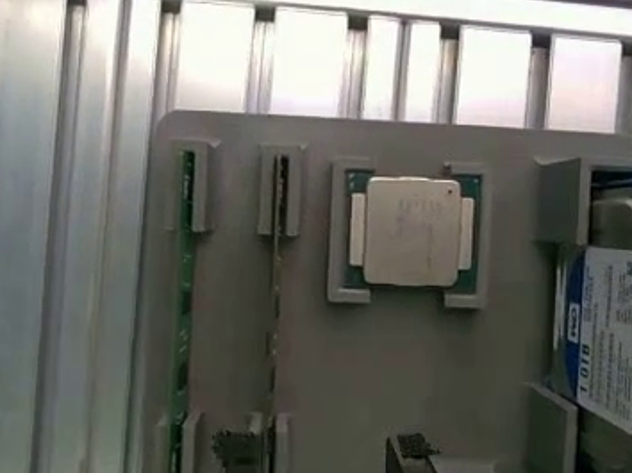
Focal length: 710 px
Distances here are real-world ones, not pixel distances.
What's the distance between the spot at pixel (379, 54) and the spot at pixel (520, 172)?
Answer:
Just about 7.8 centimetres.
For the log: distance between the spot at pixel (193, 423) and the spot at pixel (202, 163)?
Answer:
Roughly 10.2 centimetres.
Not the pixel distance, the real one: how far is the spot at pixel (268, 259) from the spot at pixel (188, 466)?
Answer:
Approximately 8.7 centimetres.
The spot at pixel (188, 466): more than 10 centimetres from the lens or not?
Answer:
Yes.
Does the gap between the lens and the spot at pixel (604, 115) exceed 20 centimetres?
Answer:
Yes.
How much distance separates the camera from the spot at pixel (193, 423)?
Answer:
Looks like 27.6 centimetres.
